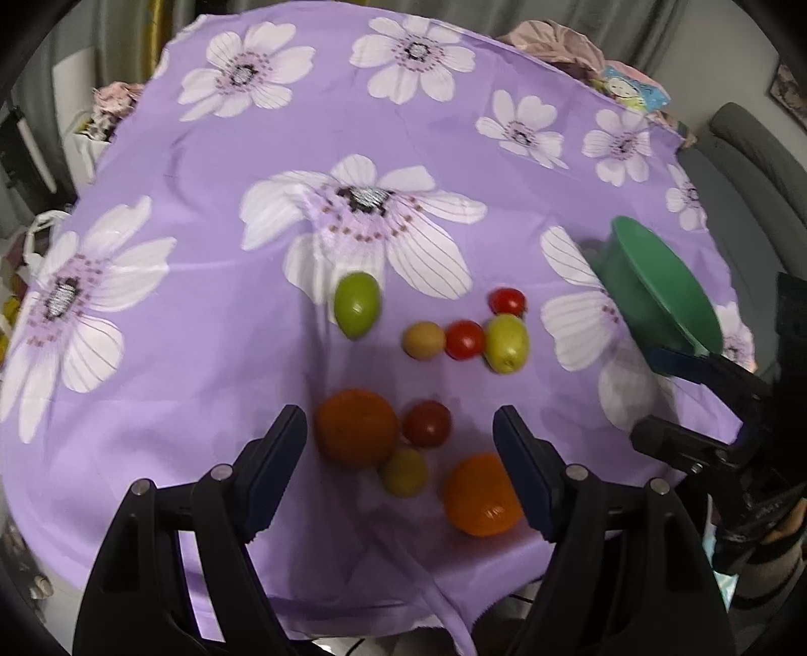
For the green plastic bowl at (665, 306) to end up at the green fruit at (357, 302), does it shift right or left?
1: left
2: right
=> 1
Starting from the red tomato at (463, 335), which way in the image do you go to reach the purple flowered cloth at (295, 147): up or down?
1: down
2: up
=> 2
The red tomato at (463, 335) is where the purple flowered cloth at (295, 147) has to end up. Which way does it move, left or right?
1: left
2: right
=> 2
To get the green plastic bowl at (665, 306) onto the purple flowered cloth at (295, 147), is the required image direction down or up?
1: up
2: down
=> 1
